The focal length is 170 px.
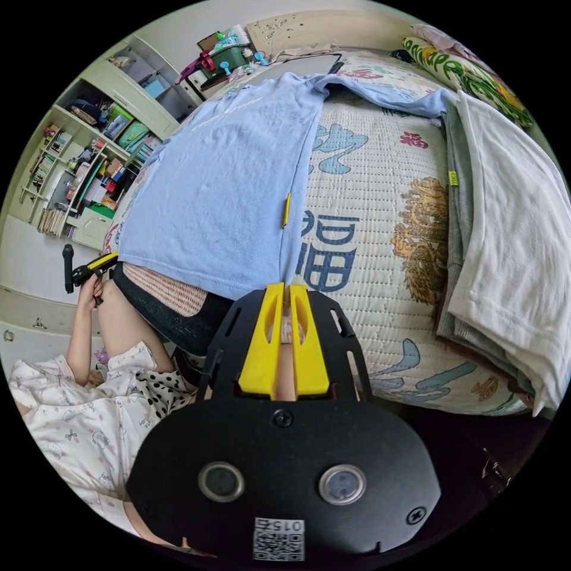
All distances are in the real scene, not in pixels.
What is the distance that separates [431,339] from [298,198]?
367 mm

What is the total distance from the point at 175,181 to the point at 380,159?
2.195 feet

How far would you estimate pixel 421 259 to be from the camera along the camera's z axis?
24.2 cm

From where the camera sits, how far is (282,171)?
12.77 inches

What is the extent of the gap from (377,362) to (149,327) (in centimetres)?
107.6

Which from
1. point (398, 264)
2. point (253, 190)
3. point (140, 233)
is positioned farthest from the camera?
point (140, 233)

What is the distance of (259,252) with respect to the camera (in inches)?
12.52

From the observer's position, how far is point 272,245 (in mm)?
312

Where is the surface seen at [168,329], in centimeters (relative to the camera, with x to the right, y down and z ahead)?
(-32.3, 10.4, 38.8)

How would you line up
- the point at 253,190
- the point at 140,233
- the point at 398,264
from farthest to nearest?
the point at 140,233 → the point at 253,190 → the point at 398,264

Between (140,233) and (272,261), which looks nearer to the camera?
(272,261)

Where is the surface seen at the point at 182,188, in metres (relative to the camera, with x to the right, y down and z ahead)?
(-0.346, -0.341, 0.441)

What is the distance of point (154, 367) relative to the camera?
0.652 metres

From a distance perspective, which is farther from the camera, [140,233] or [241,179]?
[140,233]

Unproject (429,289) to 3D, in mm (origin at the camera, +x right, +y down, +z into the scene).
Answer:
(252, -3, 234)

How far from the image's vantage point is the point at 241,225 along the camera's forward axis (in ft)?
1.100

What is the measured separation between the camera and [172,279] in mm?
421

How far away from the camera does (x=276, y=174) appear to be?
32.6 cm

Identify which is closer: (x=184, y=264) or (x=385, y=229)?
(x=385, y=229)

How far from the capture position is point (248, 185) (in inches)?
13.61

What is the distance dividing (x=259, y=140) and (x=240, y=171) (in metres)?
0.127

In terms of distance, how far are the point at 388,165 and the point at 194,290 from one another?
1.829 ft

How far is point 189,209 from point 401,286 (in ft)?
1.813
